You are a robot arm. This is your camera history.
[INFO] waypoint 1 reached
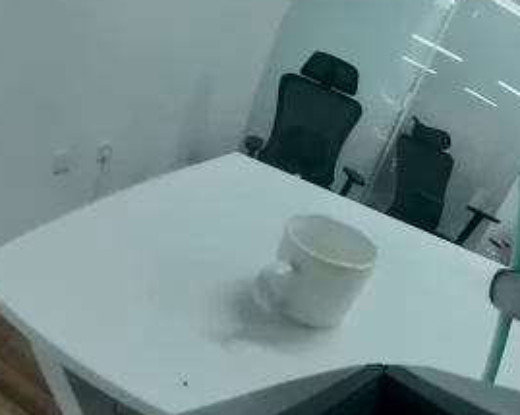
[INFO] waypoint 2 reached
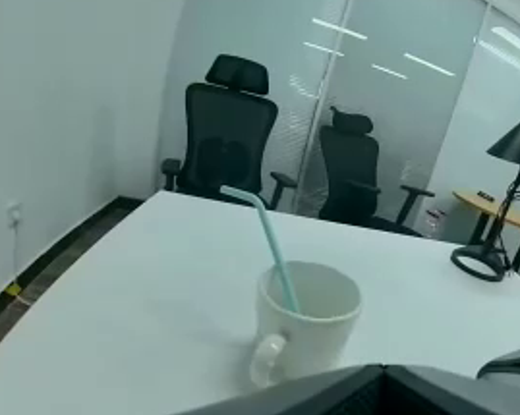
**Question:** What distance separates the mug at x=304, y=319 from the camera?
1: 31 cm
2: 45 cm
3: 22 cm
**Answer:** 3

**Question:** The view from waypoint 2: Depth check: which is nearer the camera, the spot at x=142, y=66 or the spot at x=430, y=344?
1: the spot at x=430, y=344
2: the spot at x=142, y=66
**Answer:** 1

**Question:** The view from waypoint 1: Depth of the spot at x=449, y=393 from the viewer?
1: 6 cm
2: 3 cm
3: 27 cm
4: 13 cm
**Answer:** 1

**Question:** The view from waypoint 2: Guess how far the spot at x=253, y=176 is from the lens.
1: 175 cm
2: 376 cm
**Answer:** 1

